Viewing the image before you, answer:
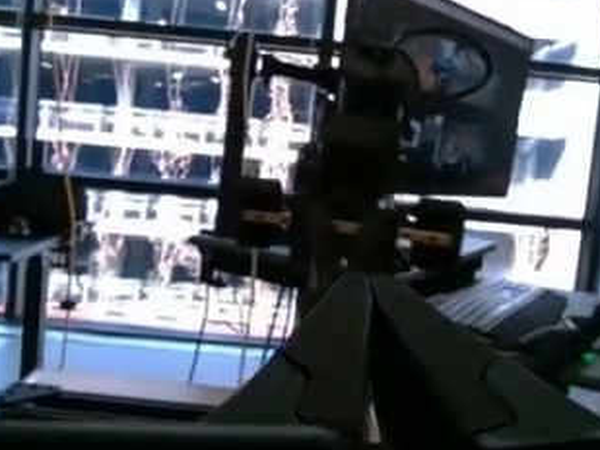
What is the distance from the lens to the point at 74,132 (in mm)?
3240

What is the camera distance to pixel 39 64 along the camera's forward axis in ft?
10.460

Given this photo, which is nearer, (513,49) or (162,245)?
(513,49)

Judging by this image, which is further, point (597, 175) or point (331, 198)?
point (597, 175)

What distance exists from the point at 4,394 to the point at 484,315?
2.366 ft

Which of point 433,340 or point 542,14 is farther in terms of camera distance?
point 542,14

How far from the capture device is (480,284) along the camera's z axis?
129.5cm

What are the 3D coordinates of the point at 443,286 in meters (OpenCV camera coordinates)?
(0.287, 0.121, 1.260)

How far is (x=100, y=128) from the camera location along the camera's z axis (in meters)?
3.234

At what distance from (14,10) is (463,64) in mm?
2737

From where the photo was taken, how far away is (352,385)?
0.223ft

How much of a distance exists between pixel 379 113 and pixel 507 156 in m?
0.946

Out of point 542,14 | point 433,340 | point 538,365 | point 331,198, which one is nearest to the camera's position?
point 433,340

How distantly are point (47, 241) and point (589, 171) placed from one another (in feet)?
8.849

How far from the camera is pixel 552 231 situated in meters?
3.395

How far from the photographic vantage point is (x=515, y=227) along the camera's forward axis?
134.15 inches

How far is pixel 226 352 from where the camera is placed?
319.5 centimetres

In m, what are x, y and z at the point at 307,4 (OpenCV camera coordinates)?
(0.039, -1.117, 3.127)

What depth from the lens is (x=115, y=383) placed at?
83.6cm

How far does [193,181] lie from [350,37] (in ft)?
7.814

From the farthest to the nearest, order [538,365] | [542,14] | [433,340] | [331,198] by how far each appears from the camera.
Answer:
[542,14], [538,365], [331,198], [433,340]

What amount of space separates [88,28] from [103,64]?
0.653ft

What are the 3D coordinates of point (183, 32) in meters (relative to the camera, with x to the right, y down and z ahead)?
(-0.593, -0.985, 3.157)
